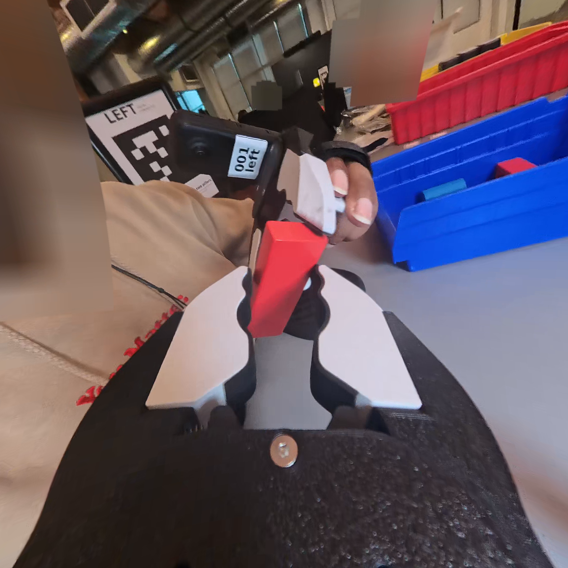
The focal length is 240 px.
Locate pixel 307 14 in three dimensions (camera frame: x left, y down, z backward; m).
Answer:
(-0.472, -5.488, -4.845)

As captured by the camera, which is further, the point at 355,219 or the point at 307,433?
the point at 355,219

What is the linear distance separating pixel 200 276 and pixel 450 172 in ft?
1.463

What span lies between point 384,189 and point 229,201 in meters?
0.286

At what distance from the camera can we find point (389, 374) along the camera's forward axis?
0.069 m

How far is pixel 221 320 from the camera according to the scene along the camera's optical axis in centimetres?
8.9

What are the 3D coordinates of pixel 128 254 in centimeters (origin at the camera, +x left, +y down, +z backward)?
(17.1, -3.3, -26.2)

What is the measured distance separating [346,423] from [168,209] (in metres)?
0.353

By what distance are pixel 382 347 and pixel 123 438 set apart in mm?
75

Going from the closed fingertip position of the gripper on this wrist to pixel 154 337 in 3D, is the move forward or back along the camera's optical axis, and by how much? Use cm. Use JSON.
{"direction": "back", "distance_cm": 6.2}

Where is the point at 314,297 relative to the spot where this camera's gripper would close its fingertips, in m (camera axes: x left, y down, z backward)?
(-0.044, 0.027, -0.191)

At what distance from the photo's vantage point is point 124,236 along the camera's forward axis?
10.66 inches

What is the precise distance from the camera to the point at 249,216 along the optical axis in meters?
0.448

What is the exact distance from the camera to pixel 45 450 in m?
0.157

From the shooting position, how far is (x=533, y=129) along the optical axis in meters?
0.363

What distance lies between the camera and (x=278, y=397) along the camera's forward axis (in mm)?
260

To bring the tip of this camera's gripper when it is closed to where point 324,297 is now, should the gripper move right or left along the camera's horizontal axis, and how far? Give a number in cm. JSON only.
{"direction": "right", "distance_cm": 1.7}

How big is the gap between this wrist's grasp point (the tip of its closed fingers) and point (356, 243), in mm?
325

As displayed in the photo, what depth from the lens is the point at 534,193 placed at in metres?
0.240

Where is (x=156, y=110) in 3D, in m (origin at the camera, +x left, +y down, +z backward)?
(0.308, -0.418, -0.574)

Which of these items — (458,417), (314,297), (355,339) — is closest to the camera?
(458,417)

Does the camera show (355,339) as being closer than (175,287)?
Yes

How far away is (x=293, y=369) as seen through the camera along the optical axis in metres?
0.281

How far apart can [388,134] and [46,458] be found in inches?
41.47

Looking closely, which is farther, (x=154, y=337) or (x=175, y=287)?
(x=175, y=287)

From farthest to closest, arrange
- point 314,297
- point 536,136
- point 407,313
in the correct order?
point 536,136 → point 314,297 → point 407,313

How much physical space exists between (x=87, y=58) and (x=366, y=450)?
5351mm
